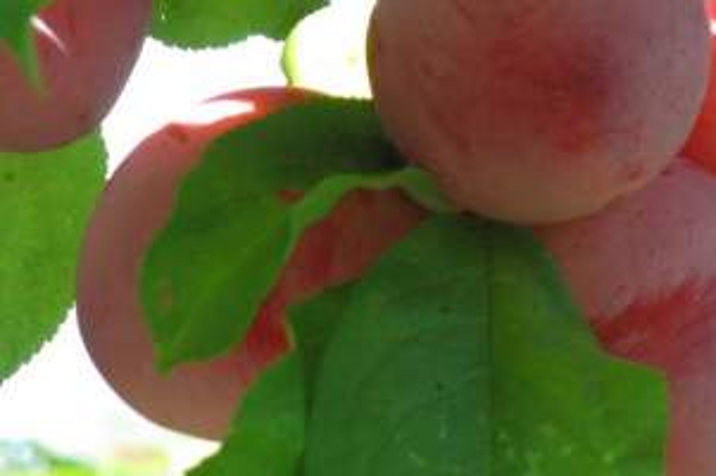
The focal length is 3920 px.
[INFO] estimated depth of the green leaf at (x=253, y=220): 538 mm
